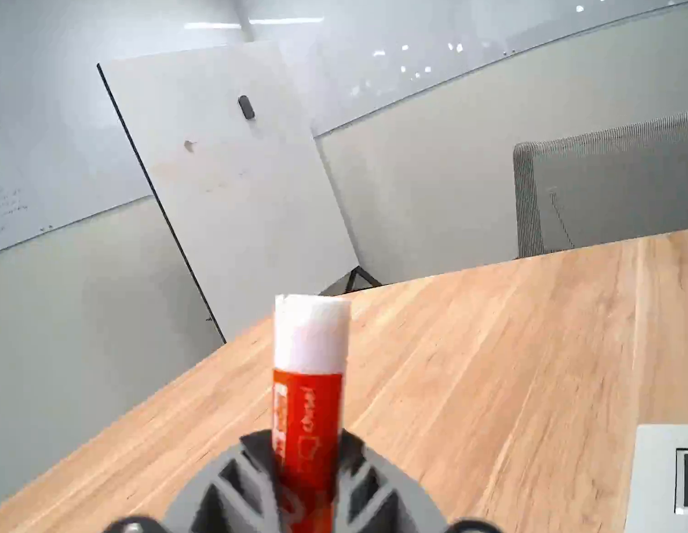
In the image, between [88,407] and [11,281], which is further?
[88,407]

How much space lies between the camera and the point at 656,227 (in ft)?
2.68

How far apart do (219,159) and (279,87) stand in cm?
70.3

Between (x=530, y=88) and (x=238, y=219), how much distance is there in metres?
1.59

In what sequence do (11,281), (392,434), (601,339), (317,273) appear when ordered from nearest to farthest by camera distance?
(392,434) < (601,339) < (11,281) < (317,273)

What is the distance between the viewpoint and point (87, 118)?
1951 millimetres

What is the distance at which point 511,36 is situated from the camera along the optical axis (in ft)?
7.17

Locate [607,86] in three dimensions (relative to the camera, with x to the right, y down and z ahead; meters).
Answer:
(1.229, -0.849, 2.051)

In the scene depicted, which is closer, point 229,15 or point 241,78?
point 241,78

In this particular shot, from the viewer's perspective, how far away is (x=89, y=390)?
1.77m

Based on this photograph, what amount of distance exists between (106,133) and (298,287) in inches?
49.64

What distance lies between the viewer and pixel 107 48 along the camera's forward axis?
2.08 m

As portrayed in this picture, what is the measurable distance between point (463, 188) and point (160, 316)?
1.77m

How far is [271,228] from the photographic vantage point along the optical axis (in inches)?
96.21

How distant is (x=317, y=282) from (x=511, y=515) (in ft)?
7.93

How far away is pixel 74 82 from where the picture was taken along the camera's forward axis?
1924 millimetres

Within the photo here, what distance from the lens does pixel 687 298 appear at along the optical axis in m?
0.49

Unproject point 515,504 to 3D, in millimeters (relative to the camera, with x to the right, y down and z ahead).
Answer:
(129, 172, 305)

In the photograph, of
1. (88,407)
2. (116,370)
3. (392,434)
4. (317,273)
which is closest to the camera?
(392,434)

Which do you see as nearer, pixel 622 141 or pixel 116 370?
pixel 622 141

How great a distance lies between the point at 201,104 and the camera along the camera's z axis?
2180 millimetres

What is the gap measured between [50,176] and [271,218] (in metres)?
1.10

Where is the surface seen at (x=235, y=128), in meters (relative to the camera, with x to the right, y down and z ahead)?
(-0.558, -0.732, 2.333)
